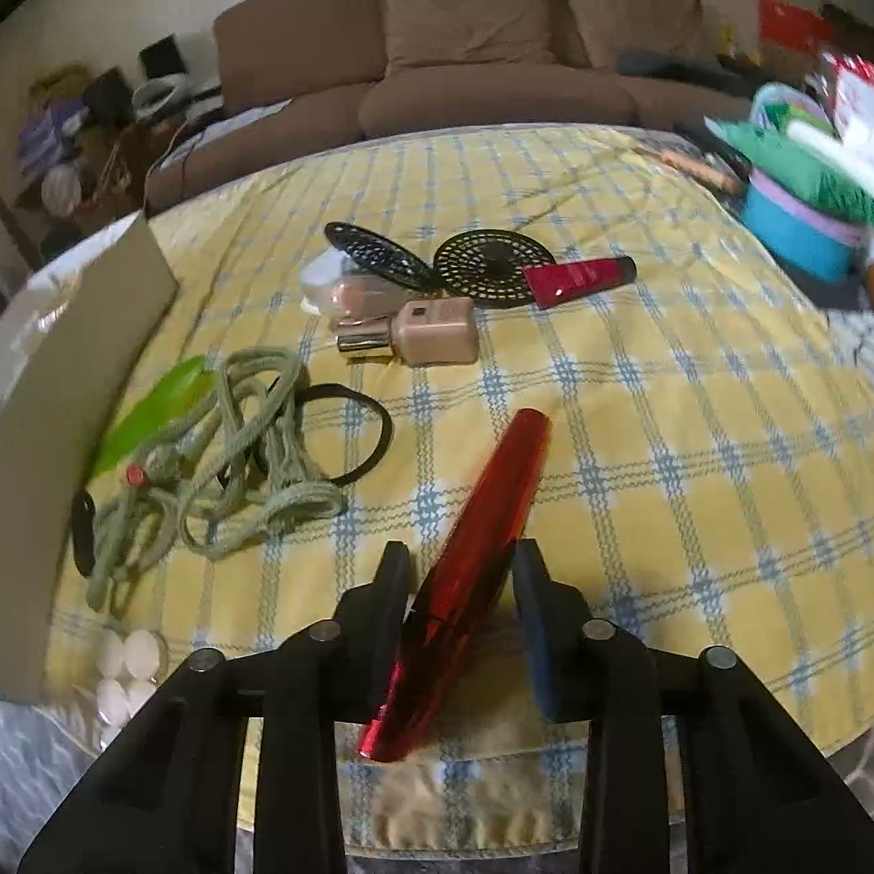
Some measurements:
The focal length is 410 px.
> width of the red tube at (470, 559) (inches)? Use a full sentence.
Measured across, the red tube at (470, 559) comes to 0.8in.
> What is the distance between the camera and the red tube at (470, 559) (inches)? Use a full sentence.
From where the picture was taken, the red tube at (470, 559) is about 4.6in away.
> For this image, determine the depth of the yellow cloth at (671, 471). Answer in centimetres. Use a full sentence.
The yellow cloth at (671, 471) sits 13.7cm from the camera.
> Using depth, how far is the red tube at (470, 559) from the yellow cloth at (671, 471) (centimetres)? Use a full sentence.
Going straight from the red tube at (470, 559) to the yellow cloth at (671, 471) covers 8.1cm.
